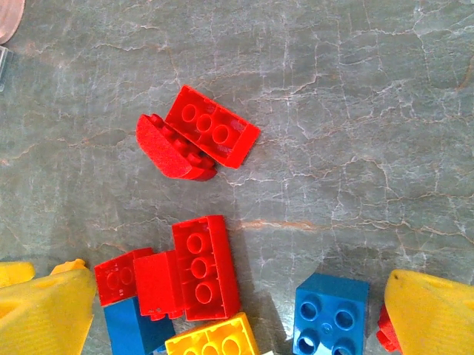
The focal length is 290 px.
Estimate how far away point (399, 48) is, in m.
0.17
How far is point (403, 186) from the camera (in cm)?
15.8
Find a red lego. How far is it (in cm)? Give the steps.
Position in the image: (224, 136)
Edge pixels: (198, 147), (223, 107)
Apparent size = sqrt((223 - 198)^2 + (147 - 107)^2) = 47 px
Real size: about 3.2 cm
Depth = focal length * real size / apparent size = 290 * 3.2 / 47 = 19.7 cm
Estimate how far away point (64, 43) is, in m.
0.32
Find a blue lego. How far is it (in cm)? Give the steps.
Position in the image: (329, 302)
Edge pixels: (295, 313), (364, 317)
Apparent size = sqrt((364 - 295)^2 + (317 - 313)^2) = 69 px
Real size: about 3.2 cm
Depth = focal length * real size / apparent size = 290 * 3.2 / 69 = 13.4 cm
